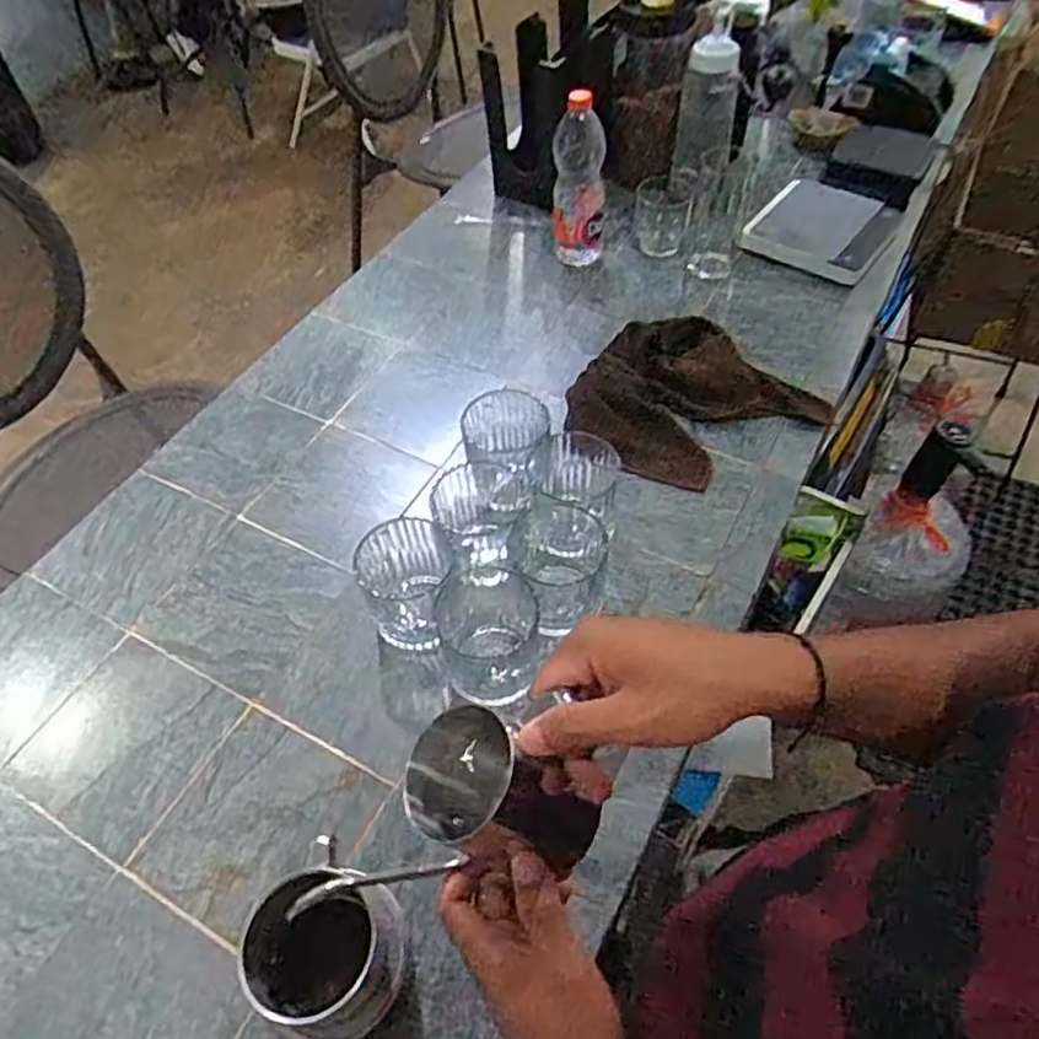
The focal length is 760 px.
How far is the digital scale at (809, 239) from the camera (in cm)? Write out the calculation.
Edges: (760, 209), (880, 252)
Physical span: about 17.2 cm
Span in the image = sqrt((880 - 760)^2 + (252 - 209)^2) = 127 px
Distance = focal length * physical span / span in the image = 760 * 17.2 / 127 = 102.9 cm
